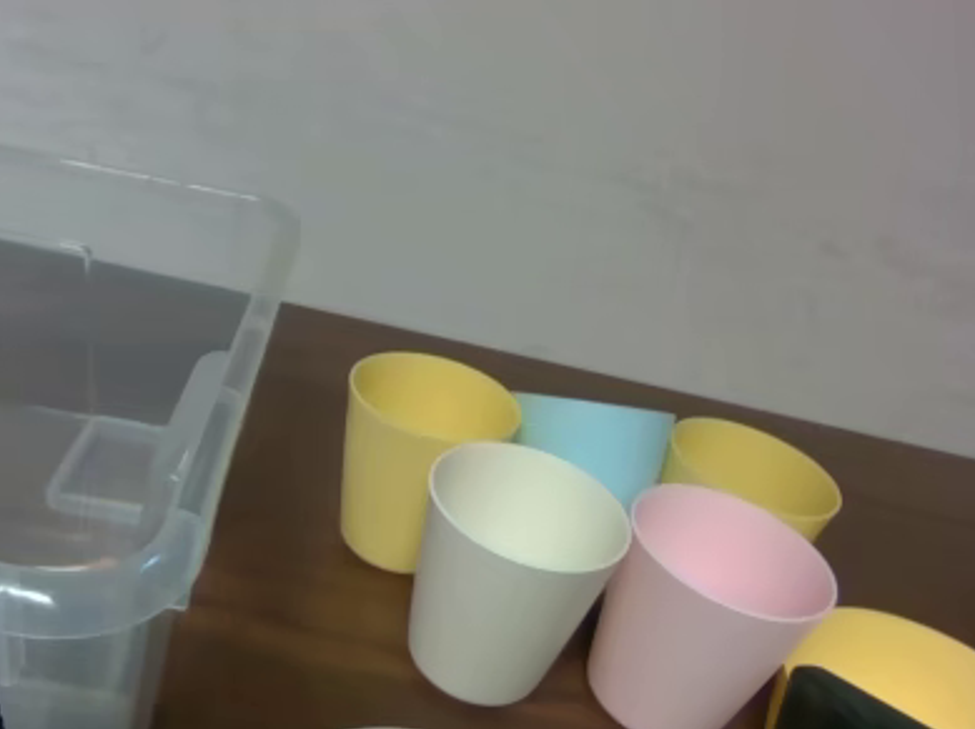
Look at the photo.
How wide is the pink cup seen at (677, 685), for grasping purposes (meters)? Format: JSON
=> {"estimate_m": 0.064}
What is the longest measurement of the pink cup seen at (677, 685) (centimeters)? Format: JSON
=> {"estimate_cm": 9.9}
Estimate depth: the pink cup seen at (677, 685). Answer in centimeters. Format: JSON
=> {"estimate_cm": 29.8}
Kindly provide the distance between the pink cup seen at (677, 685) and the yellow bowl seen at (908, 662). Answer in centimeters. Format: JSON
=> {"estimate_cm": 12.3}
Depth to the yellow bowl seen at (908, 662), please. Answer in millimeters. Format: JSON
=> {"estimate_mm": 342}
